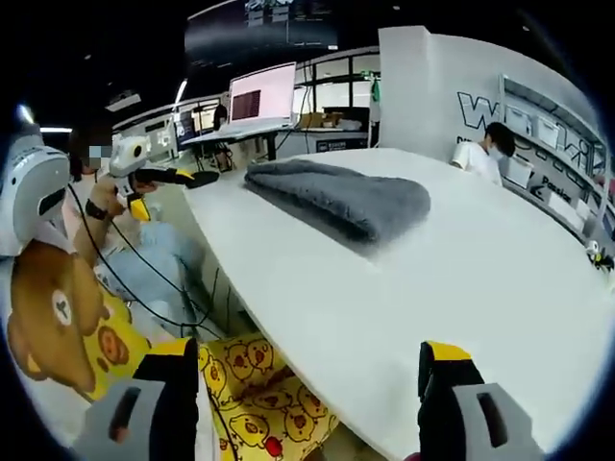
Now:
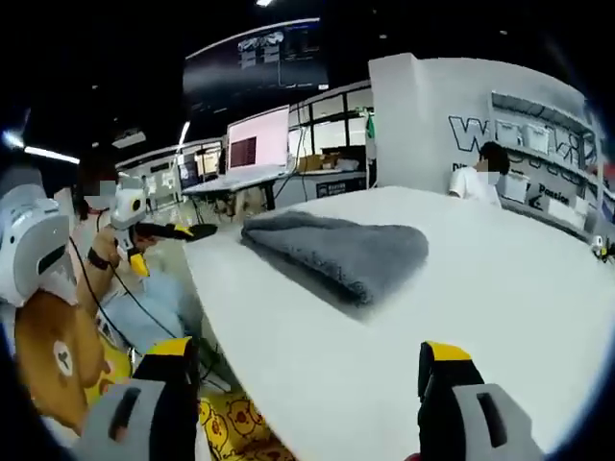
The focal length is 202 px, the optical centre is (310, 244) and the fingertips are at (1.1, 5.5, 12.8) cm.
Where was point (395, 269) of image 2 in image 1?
[400, 217]
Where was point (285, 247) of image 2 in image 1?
[293, 188]
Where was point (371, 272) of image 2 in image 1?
[377, 215]
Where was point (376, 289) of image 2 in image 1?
[382, 230]
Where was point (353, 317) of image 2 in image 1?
[360, 254]
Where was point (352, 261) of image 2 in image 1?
[359, 203]
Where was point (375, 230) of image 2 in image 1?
[378, 181]
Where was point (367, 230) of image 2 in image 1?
[371, 180]
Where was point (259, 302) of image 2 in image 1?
[266, 238]
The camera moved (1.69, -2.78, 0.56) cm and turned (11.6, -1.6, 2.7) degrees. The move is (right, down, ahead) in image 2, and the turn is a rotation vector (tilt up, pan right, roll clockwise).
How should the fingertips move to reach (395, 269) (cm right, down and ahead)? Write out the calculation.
Match in image 1: (400, 217)
Lens distortion: too large to triangulate
Estimated depth: about 25.8 cm
Right of the camera: about 11.7 cm
Down from the camera: about 3.5 cm
From the fingertips = (right, down, depth) - fingertips = (11.7, 3.5, 25.8) - (1.1, 5.5, 12.8) = (10.6, -2.0, 13.0) cm
Would closing now pinch that exact spot? no
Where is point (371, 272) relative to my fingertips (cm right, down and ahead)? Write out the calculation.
Match in image 1: (377, 215)
Lens distortion: too large to triangulate
Estimated depth: about 24.2 cm
Right of the camera: about 7.6 cm
Down from the camera: about 3.5 cm
From the fingertips = (right, down, depth) - fingertips = (7.6, 3.5, 24.2) - (1.1, 5.5, 12.8) = (6.5, -2.0, 11.4) cm
Would closing now pinch that exact spot? no
